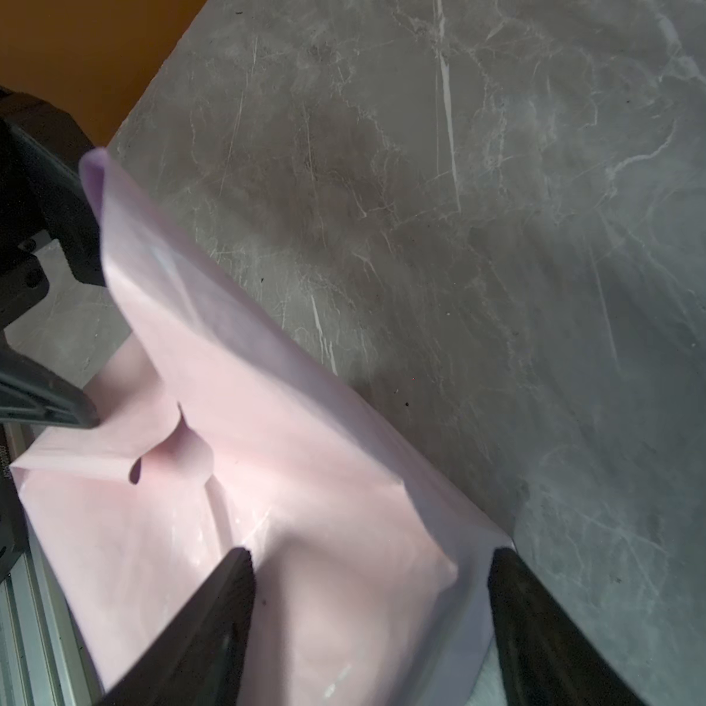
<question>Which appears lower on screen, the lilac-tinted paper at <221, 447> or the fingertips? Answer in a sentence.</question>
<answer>In the photo, the fingertips appear lower than the lilac-tinted paper at <221, 447>.</answer>
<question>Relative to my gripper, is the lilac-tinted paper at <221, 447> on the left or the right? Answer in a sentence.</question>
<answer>With the gripper as reference, the lilac-tinted paper at <221, 447> sits to the left.</answer>
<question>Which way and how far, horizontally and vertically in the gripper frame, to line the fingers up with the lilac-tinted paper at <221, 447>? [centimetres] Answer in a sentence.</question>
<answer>To center the lilac-tinted paper at <221, 447> on the tool axis, the gripper moves 3.6 cm left and 2.1 cm up.</answer>
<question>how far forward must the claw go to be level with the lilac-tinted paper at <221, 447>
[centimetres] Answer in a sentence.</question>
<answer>Depth-wise, along the approach, the lilac-tinted paper at <221, 447> lies in front of the fingers by 1.5 cm.</answer>
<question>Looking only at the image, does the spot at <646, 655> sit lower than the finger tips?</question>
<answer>Yes.</answer>
